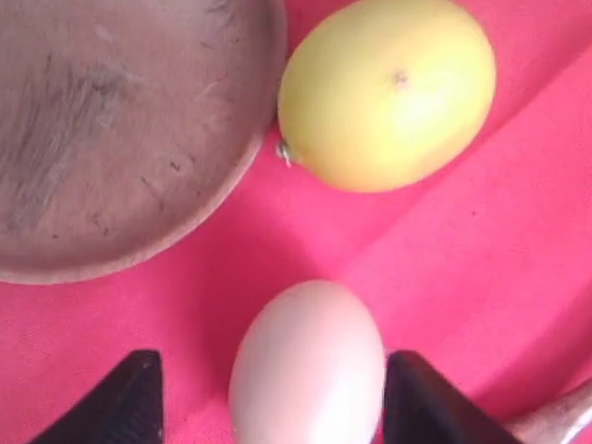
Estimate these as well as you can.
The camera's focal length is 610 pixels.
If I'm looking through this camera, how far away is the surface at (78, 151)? 7.7 inches
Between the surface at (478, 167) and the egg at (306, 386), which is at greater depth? the surface at (478, 167)
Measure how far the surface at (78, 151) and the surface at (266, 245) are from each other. 2.7 inches
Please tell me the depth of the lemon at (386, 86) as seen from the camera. 6.1 inches
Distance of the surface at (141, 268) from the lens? 7.8 inches
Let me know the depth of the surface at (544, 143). 7.8 inches
